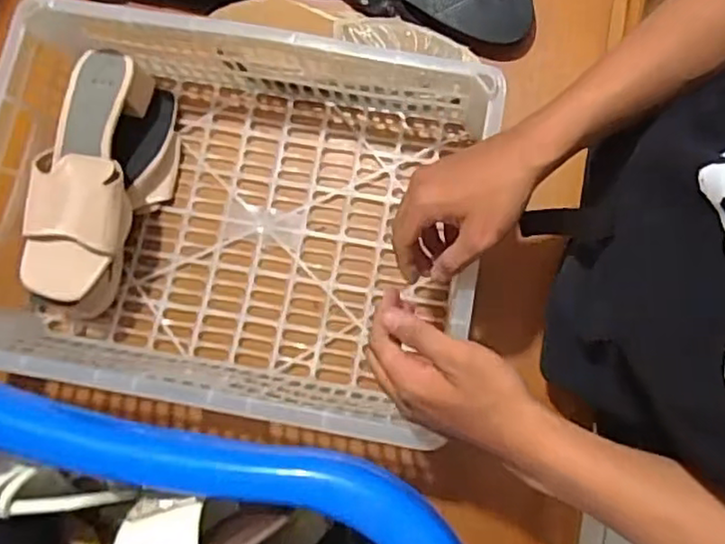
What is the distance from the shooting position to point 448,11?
25.66 inches

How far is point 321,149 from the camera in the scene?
2.263ft

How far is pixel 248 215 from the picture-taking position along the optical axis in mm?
697

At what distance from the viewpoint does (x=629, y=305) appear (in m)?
0.404

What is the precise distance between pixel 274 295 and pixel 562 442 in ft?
1.160

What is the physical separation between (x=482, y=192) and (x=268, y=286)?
0.298m

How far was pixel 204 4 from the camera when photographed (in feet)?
2.342

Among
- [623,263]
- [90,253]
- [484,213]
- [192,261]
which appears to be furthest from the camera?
[192,261]

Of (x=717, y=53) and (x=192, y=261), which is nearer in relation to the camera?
(x=717, y=53)

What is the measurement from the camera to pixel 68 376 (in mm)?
571

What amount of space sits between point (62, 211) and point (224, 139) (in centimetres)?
16.7

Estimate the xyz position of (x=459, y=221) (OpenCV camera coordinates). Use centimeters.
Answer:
(7.4, -3.9, 48.4)

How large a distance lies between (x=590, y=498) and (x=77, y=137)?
542 millimetres

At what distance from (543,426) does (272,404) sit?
22.2cm

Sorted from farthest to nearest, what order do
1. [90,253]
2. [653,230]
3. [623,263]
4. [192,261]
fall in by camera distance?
[192,261] > [90,253] > [623,263] > [653,230]

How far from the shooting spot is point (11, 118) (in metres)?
0.609

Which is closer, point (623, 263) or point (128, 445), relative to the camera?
point (623, 263)

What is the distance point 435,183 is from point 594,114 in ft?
0.410

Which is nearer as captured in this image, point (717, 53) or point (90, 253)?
point (717, 53)

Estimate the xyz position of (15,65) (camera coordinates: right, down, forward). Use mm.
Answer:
(-303, -187, 603)

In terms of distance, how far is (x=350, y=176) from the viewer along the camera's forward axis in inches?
27.04

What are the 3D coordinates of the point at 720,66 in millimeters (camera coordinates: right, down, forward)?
(240, -136, 395)

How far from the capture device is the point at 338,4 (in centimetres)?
70.5
